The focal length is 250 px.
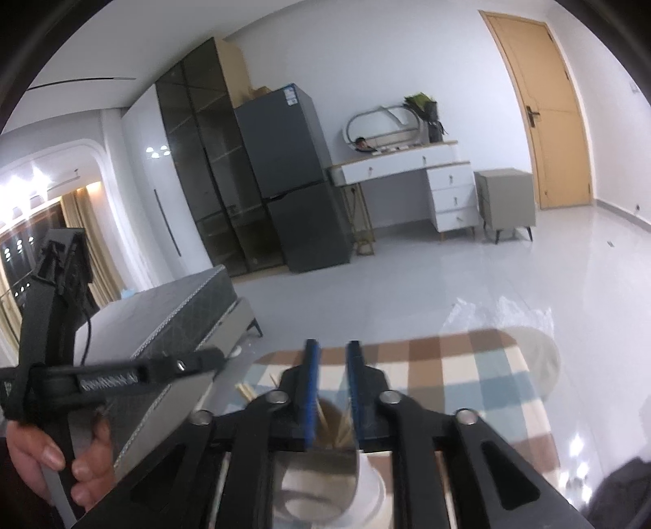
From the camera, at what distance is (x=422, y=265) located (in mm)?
1538

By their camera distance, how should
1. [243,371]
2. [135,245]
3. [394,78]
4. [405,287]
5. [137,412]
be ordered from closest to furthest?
1. [137,412]
2. [243,371]
3. [405,287]
4. [394,78]
5. [135,245]

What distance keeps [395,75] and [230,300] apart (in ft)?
7.024

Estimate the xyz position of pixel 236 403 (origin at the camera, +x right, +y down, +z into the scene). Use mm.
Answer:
(-203, 257, 463)

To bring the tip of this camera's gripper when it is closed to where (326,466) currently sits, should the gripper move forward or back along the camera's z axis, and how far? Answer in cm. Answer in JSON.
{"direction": "forward", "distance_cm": 7.1}

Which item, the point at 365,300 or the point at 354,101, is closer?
the point at 365,300

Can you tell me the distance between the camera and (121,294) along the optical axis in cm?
287.9

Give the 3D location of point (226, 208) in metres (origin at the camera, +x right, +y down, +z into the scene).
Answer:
(-0.899, -0.631, 1.948)

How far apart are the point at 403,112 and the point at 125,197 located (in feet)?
9.300

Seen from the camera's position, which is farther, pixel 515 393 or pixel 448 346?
pixel 448 346

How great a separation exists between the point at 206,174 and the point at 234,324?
4.805 ft

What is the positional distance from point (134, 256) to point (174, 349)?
218.0 cm

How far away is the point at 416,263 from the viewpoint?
62.92 inches

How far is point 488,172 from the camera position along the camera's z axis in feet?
4.631

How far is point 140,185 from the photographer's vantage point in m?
1.976

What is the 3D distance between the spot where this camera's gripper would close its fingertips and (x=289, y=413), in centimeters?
5.4

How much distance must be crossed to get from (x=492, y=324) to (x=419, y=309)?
0.384 meters

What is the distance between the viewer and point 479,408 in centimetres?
30.2

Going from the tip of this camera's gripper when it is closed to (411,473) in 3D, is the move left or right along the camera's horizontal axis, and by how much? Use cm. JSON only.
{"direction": "right", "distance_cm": 2.0}

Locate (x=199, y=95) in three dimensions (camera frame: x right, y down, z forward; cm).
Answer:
(-112.8, -159.6, 147.2)

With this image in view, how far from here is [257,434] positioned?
63 millimetres

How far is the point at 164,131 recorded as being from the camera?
5.455 feet

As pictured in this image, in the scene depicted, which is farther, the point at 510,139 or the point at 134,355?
the point at 510,139

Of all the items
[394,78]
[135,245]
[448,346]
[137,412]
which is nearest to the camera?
[448,346]

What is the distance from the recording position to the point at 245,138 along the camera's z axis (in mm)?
1528

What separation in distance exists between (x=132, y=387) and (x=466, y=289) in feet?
4.405

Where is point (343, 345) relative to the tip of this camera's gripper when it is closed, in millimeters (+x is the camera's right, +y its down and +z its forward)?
(49, 245, 977)
